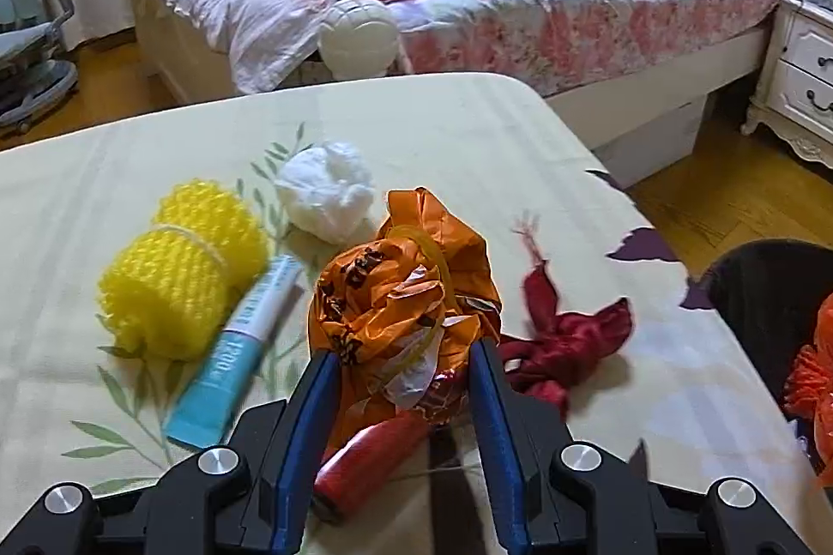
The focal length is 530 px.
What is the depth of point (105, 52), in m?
2.37
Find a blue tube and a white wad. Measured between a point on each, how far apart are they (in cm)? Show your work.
Blue tube: at (240, 352), depth ≈ 19.5 cm
White wad: at (328, 191), depth ≈ 23.7 cm
Offset in the image plane ≈ 7.2 cm
Depth offset = 23.7 - 19.5 = 4.2 cm
Total distance = √(offset in the image plane² + depth offset²) = √(7.2² + 4.2²) = 8.3 cm
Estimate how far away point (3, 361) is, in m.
0.20
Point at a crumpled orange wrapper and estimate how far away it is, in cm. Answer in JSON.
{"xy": [399, 304], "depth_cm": 11.7}
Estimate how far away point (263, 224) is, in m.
0.27
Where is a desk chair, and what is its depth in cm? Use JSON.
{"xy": [12, 40], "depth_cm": 167.6}
